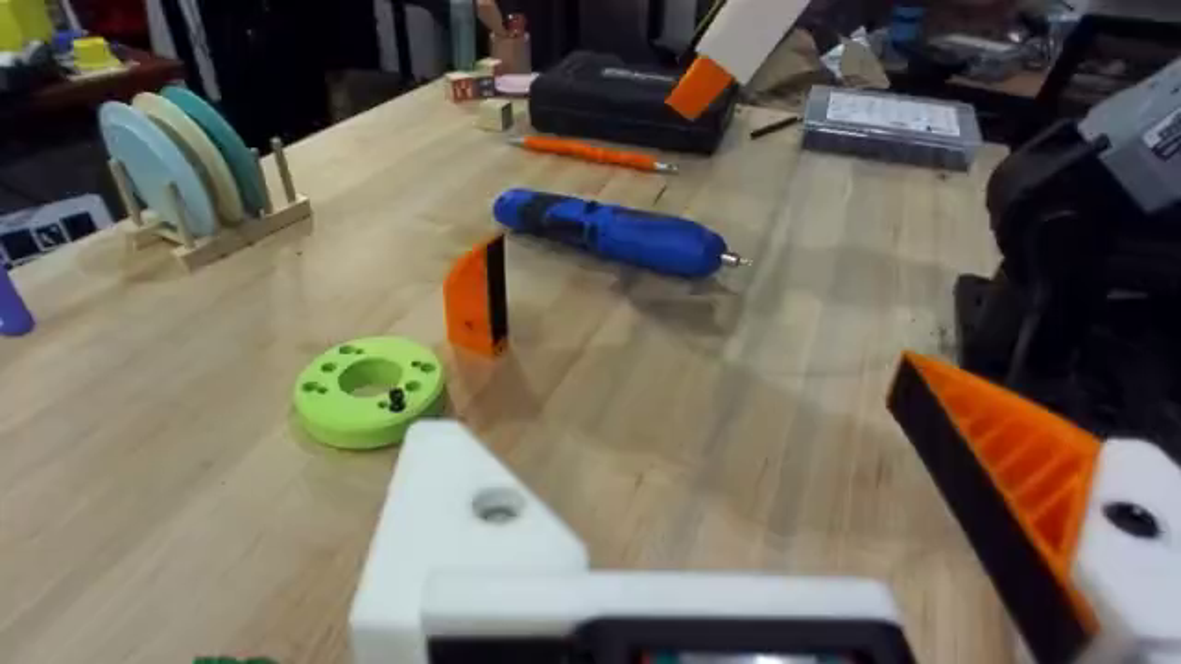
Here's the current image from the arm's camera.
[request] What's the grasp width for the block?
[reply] 4.2 cm.
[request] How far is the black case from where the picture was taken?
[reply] 77.4 cm.
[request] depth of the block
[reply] 44.0 cm.
